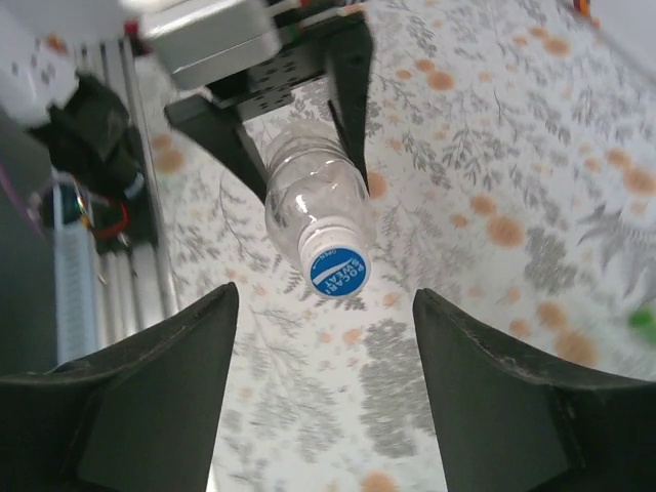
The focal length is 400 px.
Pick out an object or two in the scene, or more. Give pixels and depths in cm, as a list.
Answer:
- bottle cap (338, 271): 17.5 cm

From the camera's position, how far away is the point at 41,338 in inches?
16.92

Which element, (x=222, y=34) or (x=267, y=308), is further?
(x=267, y=308)

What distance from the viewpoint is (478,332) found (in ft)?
0.32

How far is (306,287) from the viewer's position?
448 mm

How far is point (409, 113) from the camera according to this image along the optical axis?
568mm

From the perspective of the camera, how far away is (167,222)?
0.49m

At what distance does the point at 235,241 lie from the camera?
1.571ft

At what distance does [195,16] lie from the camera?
0.414ft

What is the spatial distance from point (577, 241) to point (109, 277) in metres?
0.54

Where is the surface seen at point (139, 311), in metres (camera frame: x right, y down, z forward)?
(-0.210, 0.074, 0.442)

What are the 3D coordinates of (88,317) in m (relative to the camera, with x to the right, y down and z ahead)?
(-0.266, 0.080, 0.440)

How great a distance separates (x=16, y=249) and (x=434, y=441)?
0.52m

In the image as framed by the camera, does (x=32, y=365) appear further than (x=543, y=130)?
No

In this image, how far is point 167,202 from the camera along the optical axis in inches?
20.04

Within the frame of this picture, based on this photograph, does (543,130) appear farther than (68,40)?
No

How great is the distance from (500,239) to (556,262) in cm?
6.4

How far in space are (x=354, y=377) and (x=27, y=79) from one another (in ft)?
1.33
